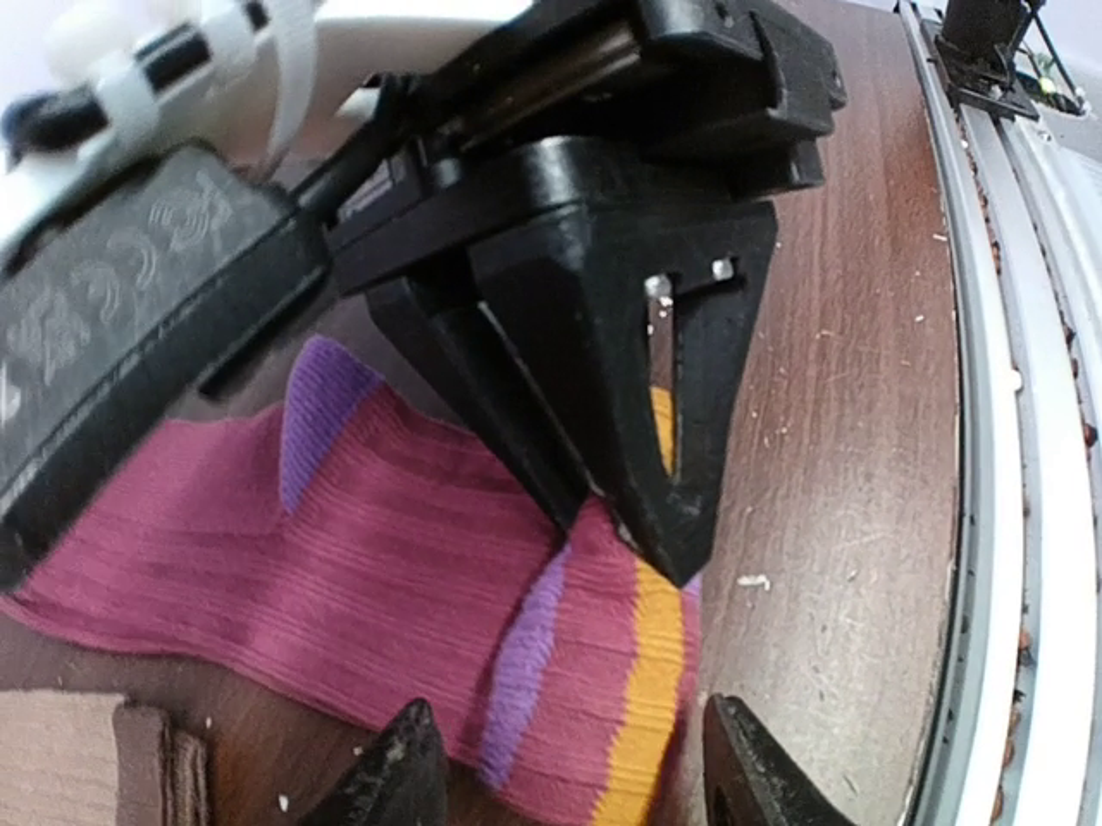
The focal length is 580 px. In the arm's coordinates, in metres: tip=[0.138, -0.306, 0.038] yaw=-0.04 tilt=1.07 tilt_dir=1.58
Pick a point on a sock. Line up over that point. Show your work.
Sock: pixel (334, 546)
Spot straight below the gripper: (572, 726)
Gap right in the picture ≈ -0.064 m
Gap up in the picture ≈ 0.044 m
Picture right, in the arm's axes = (cos(yaw), sin(yaw)) = (cos(-0.04), sin(-0.04)) = (0.999, -0.040)
Picture up, in the arm's axes = (-sin(yaw), cos(yaw)) = (0.040, 0.999)
Move = gap right × picture right + gap up × picture up = -0.064 × (0.999, -0.040) + 0.044 × (0.040, 0.999) = (-0.062, 0.047) m
Target = tip + move = (0.138, -0.306) + (-0.062, 0.047) = (0.076, -0.259) m
Length of the move = √((-0.062)² + 0.047²) = 0.078 m
Lined up already (within 0.02 m)? 0.078 ≥ 0.02, so no
